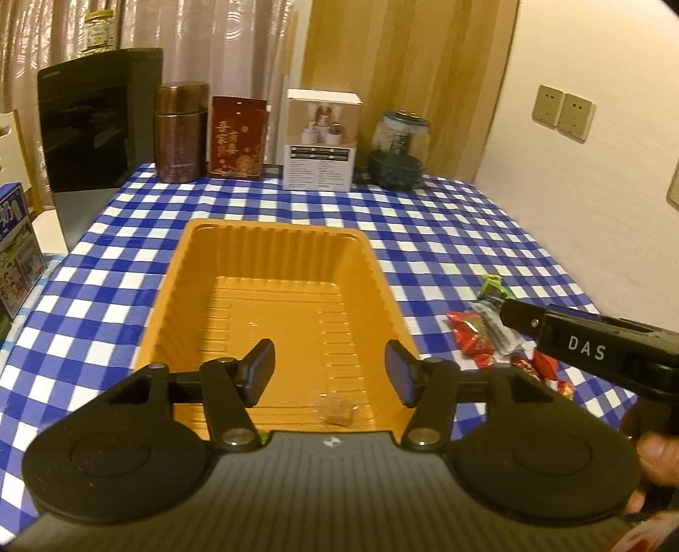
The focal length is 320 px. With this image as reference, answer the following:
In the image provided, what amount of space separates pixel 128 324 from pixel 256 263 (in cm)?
16.8

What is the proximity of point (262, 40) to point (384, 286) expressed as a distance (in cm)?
139.6

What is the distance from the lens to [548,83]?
1.615ft

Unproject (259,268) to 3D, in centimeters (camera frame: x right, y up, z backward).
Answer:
(-8.6, 0.1, -37.6)

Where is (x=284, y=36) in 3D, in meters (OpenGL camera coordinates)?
(-0.206, 1.046, -1.137)

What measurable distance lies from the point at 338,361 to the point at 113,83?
2.600 feet

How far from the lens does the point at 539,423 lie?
0.181ft

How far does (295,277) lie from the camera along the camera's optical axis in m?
0.39

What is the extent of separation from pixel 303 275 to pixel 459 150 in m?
0.61

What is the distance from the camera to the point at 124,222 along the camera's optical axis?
0.42m

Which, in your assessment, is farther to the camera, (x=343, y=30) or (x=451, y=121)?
(x=451, y=121)

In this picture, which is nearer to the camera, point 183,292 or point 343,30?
point 183,292

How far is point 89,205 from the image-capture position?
0.71 m

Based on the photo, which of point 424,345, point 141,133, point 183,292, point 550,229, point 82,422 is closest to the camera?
point 82,422

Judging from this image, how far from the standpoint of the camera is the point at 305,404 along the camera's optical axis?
25.9 cm

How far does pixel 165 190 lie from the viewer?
1.732 ft

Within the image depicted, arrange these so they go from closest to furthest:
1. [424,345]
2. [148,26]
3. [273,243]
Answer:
1. [424,345]
2. [273,243]
3. [148,26]

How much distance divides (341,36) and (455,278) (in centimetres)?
53.9

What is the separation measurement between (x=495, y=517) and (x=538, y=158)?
75.3 cm

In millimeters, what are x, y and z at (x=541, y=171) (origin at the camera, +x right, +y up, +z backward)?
(469, 215, -567)

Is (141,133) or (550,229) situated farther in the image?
(141,133)

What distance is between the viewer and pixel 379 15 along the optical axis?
0.51 metres

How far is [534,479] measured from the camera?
0.04m
